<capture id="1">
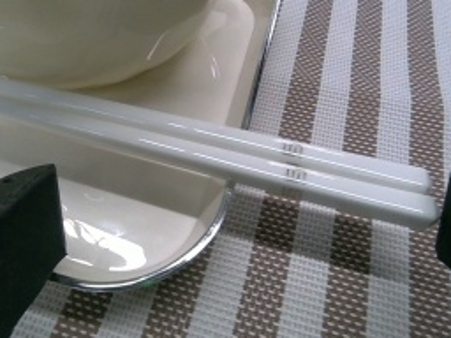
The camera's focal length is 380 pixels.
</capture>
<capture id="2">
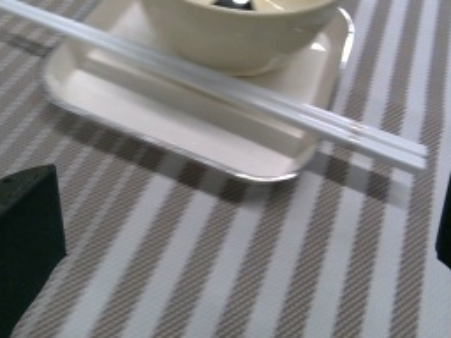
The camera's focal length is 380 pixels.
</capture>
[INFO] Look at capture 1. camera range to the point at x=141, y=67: 121 mm
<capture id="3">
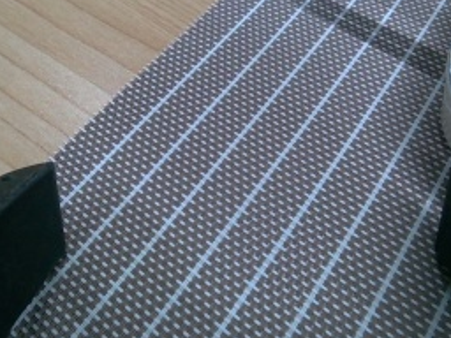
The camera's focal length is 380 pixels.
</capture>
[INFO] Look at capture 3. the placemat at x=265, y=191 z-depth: 102 mm
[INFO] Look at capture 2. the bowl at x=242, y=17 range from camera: 160 mm
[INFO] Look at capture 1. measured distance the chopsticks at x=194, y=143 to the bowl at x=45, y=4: 49 mm
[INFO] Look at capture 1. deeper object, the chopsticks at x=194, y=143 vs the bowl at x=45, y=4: the chopsticks
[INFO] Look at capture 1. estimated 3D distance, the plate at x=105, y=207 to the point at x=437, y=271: 100 mm
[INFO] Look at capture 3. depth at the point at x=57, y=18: 128 mm
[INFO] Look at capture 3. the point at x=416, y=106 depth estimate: 114 mm
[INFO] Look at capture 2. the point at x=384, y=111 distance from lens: 229 mm
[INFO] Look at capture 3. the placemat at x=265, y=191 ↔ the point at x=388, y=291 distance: 38 mm
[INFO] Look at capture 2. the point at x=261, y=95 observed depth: 194 mm
